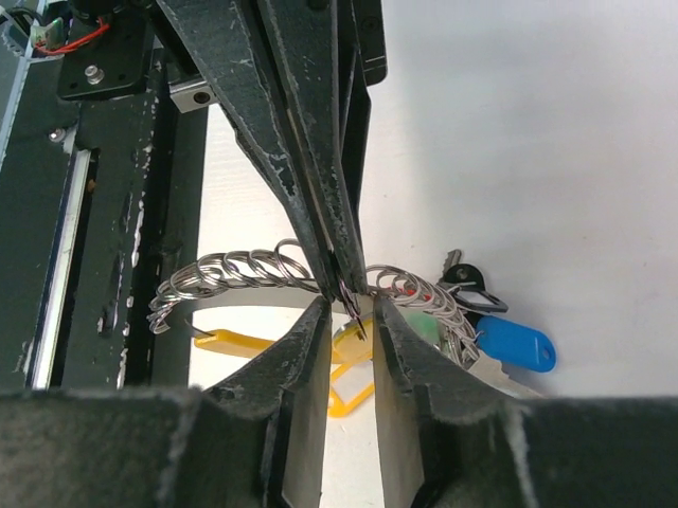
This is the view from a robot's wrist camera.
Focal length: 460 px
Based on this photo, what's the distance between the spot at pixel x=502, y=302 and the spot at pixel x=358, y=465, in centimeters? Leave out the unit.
11.3

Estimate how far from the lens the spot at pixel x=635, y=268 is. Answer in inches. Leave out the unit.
9.3

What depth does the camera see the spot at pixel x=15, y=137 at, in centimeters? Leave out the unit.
35.3

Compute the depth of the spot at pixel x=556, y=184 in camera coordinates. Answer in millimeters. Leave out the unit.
262

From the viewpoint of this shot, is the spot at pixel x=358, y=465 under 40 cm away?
Yes

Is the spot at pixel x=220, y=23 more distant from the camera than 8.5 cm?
Yes

